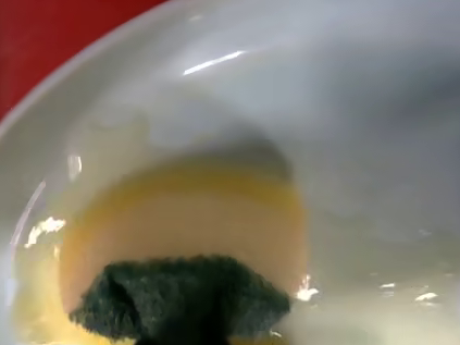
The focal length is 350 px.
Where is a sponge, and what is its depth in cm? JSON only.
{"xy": [176, 304], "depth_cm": 9.2}
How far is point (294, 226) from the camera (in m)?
0.10
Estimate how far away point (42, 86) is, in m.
0.08
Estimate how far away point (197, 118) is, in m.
0.08
